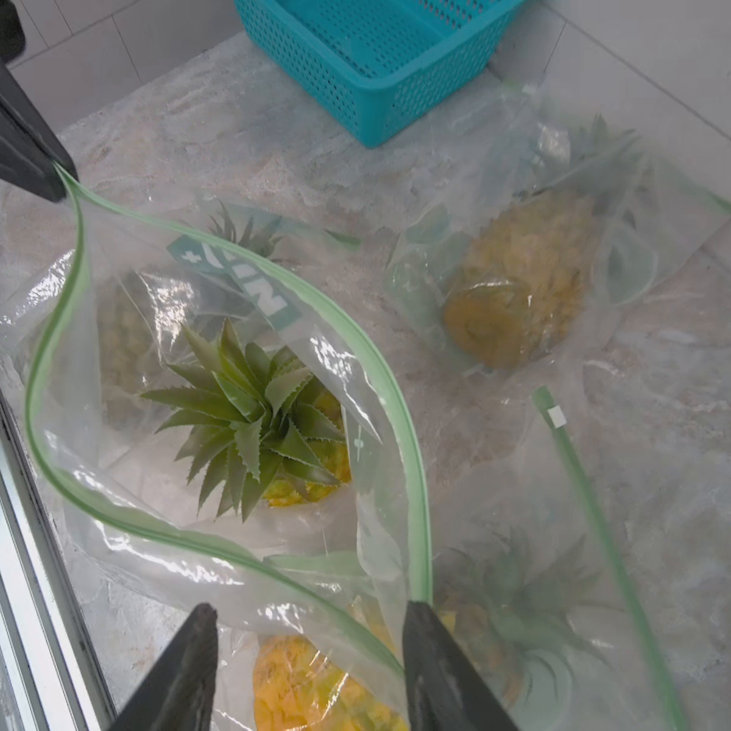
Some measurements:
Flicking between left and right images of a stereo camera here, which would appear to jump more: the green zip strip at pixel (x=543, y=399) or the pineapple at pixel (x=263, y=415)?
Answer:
The pineapple
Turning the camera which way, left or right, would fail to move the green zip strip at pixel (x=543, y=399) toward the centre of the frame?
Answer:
Left
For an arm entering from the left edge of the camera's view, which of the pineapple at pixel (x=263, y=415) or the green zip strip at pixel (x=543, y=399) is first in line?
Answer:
The pineapple
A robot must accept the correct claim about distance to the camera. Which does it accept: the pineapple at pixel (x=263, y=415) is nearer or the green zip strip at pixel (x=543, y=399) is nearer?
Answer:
The pineapple is nearer
